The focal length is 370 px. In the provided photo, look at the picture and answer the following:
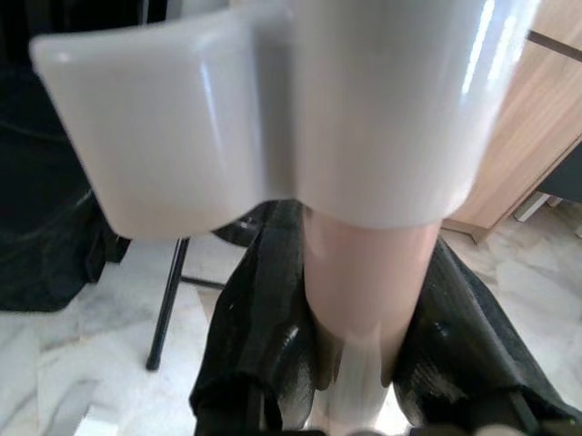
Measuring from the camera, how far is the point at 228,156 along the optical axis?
62 millimetres

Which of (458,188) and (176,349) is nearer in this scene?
(458,188)

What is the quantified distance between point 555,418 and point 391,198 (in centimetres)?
4.7

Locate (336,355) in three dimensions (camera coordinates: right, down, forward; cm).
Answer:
(0.7, 2.4, 6.2)

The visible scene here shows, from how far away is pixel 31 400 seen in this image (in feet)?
1.92

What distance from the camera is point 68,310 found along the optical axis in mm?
700

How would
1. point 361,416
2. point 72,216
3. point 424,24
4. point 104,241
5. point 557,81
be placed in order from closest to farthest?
point 424,24, point 361,416, point 72,216, point 104,241, point 557,81

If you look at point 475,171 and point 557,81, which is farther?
point 557,81

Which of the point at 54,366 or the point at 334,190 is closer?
the point at 334,190

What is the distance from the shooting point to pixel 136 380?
0.66m

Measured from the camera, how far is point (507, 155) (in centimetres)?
97.7

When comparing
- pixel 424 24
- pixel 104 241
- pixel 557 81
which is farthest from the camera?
pixel 557 81

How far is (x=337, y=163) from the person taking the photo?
59 millimetres

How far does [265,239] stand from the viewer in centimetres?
7.1

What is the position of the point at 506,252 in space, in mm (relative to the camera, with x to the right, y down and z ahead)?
(677, 121, 1177)

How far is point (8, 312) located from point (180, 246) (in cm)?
35.5

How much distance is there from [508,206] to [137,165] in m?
1.21

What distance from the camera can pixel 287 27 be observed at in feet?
0.17

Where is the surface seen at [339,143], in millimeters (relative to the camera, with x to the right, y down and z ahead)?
(7, -11, 57)

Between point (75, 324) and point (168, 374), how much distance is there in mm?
201

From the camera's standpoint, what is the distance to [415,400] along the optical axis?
0.06m

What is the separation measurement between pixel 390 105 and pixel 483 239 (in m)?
1.25

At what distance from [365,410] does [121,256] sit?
0.83 meters
